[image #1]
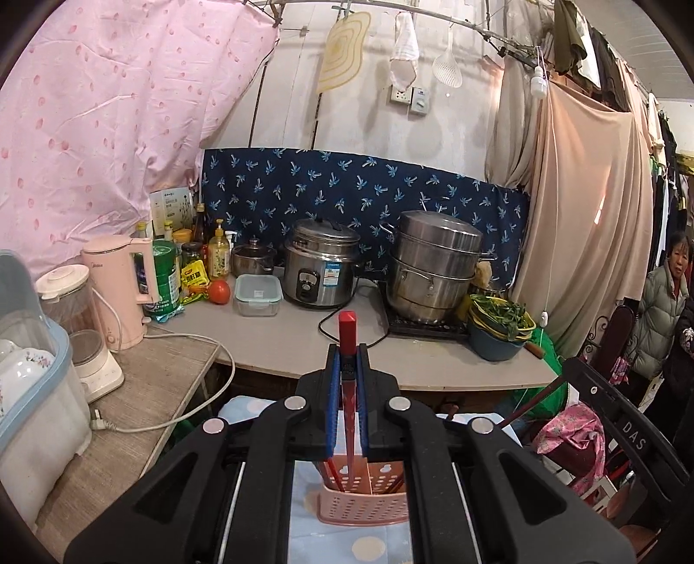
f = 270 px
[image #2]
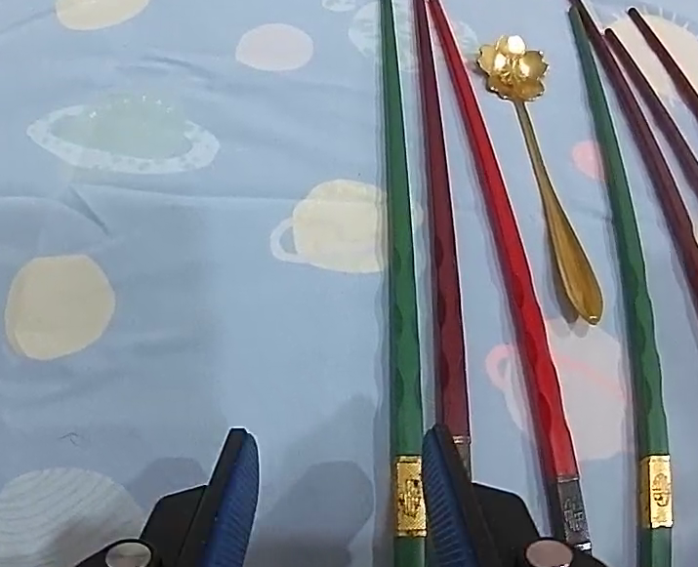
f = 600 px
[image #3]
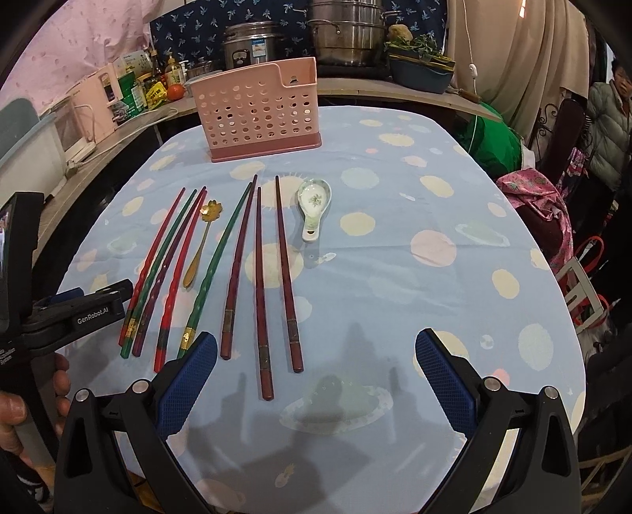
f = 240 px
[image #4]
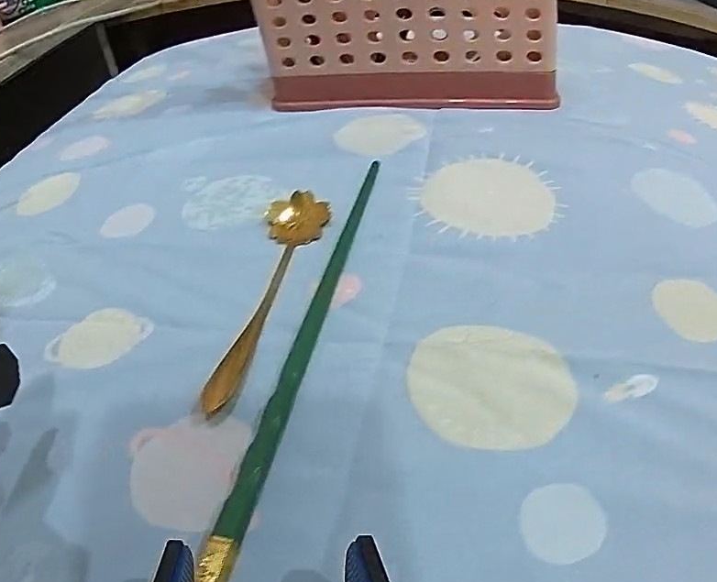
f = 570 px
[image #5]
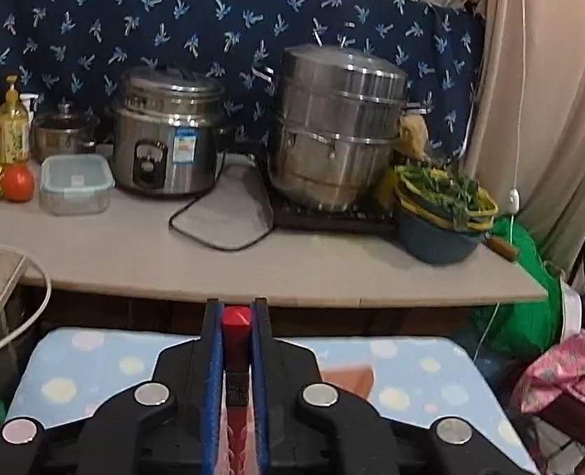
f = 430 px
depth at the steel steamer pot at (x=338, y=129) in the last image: 81.4 cm
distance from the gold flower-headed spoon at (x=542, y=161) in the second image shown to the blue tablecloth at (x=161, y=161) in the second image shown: 12.8 cm
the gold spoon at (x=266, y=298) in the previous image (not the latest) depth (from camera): 21.4 cm
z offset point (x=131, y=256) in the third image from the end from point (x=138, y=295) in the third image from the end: 3.5 cm
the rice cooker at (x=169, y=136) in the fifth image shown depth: 83.3 cm
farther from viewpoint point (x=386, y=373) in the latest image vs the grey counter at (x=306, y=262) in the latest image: The grey counter at (x=306, y=262) in the latest image
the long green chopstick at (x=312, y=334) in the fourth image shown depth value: 19.5 cm
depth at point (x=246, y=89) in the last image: 111.3 cm
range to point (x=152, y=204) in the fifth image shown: 89.2 cm
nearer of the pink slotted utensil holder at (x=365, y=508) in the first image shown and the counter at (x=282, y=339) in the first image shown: The pink slotted utensil holder
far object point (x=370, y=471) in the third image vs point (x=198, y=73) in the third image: Point (x=198, y=73) in the third image
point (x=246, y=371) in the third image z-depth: 16.1 cm
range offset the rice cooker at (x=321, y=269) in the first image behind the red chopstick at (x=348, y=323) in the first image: 70.4 cm
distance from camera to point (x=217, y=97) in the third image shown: 26.9 cm
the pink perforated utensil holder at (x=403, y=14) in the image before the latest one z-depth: 31.4 cm
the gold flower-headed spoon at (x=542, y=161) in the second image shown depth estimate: 19.6 cm
